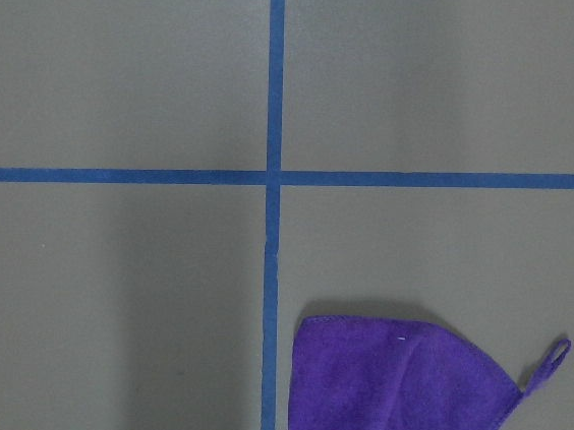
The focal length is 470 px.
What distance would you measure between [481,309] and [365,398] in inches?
3.92

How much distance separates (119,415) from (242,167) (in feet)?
0.646

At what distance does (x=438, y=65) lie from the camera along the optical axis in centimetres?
32.0

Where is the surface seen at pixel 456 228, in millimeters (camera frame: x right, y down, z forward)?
(115, 9, 320)

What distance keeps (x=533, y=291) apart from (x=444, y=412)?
10.2 centimetres

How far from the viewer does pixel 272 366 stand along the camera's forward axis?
327 mm

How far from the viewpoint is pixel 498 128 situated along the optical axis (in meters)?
0.318

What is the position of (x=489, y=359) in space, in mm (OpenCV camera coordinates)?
(137, 98, 317)

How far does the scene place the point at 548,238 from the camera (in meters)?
0.317

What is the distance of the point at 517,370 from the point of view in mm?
319

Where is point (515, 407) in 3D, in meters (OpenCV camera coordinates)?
(0.153, 0.129, 0.314)

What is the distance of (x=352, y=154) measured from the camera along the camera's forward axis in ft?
1.059

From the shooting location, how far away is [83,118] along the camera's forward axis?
1.090 feet

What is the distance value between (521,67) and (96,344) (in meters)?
0.349

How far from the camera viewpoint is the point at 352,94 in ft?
1.059

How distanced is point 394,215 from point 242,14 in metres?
0.173

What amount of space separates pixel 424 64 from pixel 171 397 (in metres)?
0.290

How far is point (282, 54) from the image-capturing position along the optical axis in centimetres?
32.5
